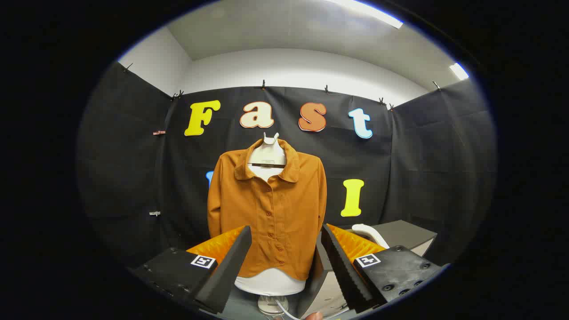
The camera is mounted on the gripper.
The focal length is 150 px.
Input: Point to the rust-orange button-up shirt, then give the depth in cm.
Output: (x=266, y=209), 46.3 cm
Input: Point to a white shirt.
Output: I can't find the white shirt in this picture.
